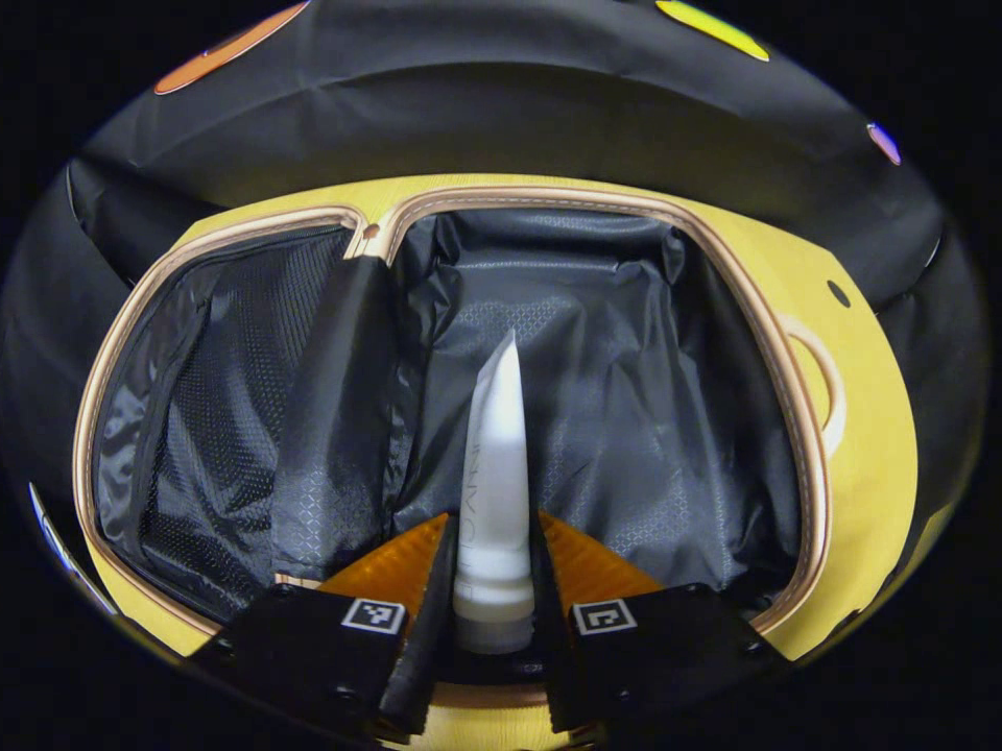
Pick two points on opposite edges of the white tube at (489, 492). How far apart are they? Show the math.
Actual size ≈ 2.7 cm
Opposite edges: (461, 492), (528, 492)
Size in pixels = 528 − 461 = 67 px
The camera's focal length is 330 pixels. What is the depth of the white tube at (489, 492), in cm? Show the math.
Depth = focal length × actual size ÷ size in pixels = 330 × 2.7 ÷ 67 = 13.3 cm
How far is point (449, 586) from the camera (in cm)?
8.7
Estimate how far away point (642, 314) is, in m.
0.211
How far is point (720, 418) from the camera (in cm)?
16.3
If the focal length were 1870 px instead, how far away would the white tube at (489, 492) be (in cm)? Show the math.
Depth = focal length × actual size ÷ size in pixels = 1870 × 2.7 ÷ 67 = 75.4 cm
